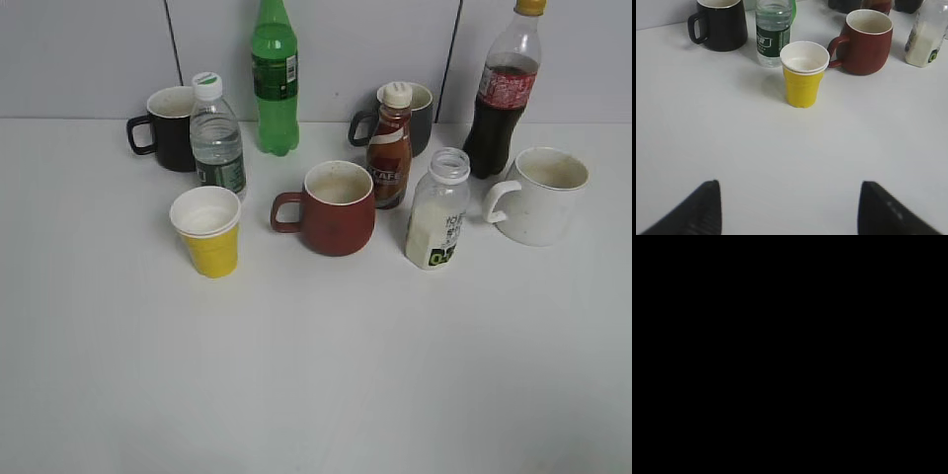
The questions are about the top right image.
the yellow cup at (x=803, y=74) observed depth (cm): 43.5
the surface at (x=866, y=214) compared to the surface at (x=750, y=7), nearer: surface at (x=866, y=214)
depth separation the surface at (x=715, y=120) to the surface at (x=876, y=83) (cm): 7.8
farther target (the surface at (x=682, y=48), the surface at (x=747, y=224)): surface at (x=682, y=48)
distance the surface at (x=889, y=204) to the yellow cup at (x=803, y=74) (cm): 35.0
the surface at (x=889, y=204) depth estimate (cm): 9.6
